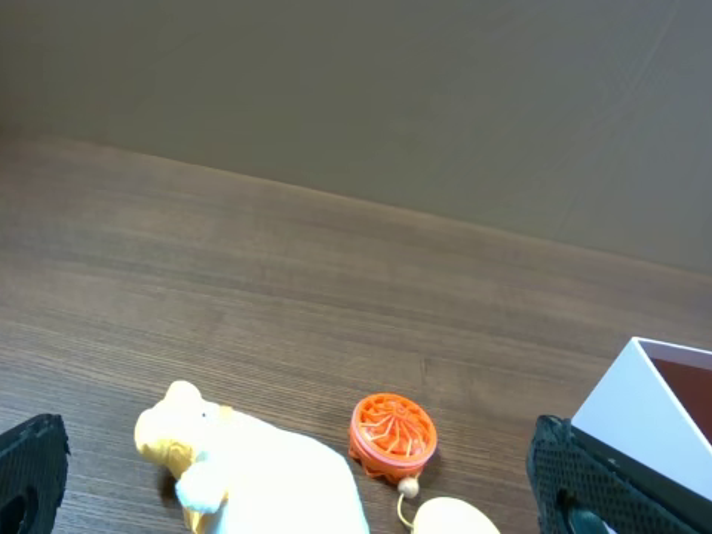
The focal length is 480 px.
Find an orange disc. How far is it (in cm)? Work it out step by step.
Pixel: (393, 436)
Opposite edges: (351, 425), (433, 450)
Size in the image = √((433 - 351)² + (450 - 425)²) = 86 px
True size ≈ 5.0 cm
Distance = focal length · true size / size in the image = 480 · 5.0 / 86 = 27.9 cm
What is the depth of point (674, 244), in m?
0.60
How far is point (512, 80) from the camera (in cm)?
52.7
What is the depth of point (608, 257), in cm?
60.6
